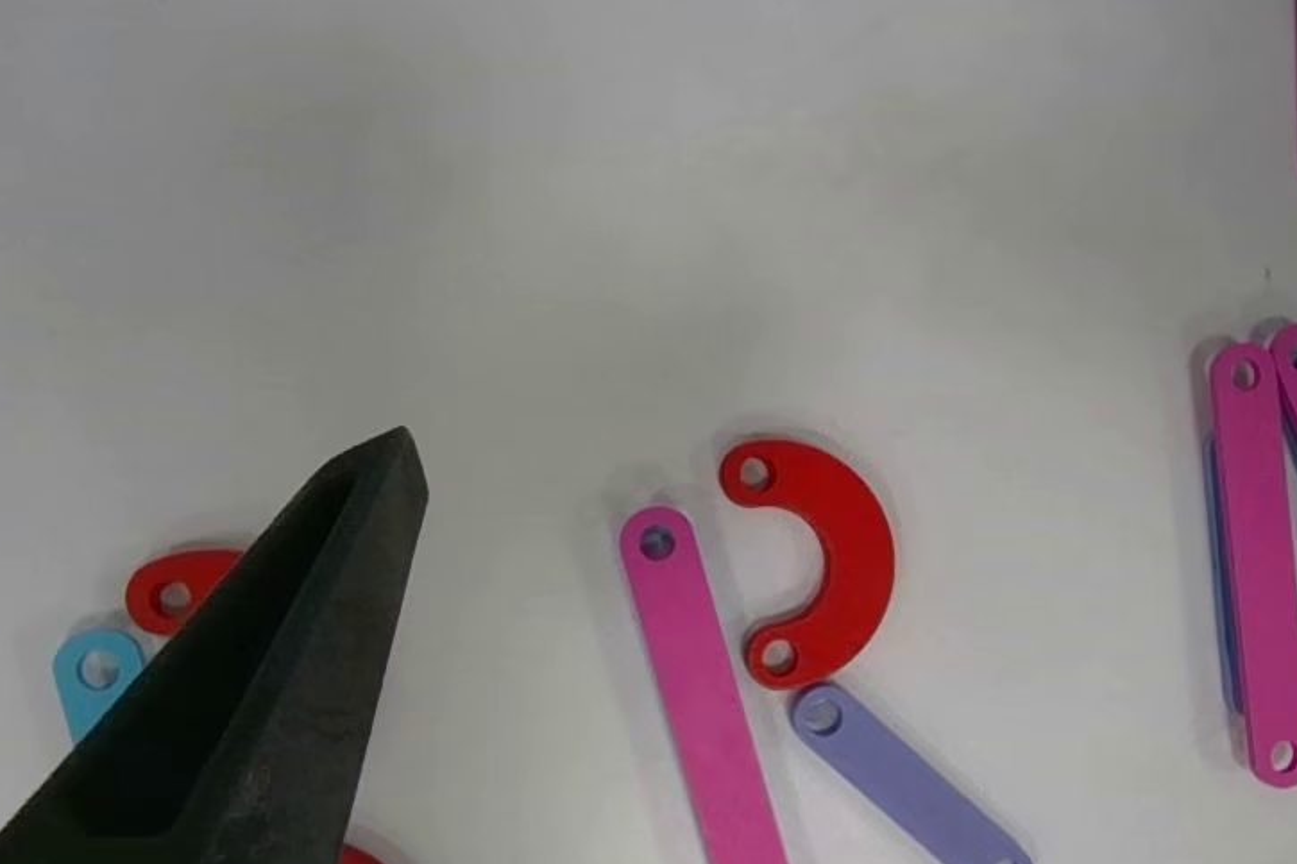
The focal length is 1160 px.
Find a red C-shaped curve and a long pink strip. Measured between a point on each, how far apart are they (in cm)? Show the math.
Red C-shaped curve: pixel (780, 474), depth: about 31.7 cm
Long pink strip: pixel (1242, 380), depth: about 33.9 cm
Gap across the image: about 13.9 cm
Depth gap = 33.9 - 31.7 = 2.2 cm
Straight-line distance = sqrt(gap across the image^2 + depth gap^2) = sqrt(13.9^2 + 2.2^2) = 14.1 cm
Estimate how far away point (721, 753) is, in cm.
30.7
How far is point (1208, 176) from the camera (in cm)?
34.5
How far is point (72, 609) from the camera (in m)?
0.29
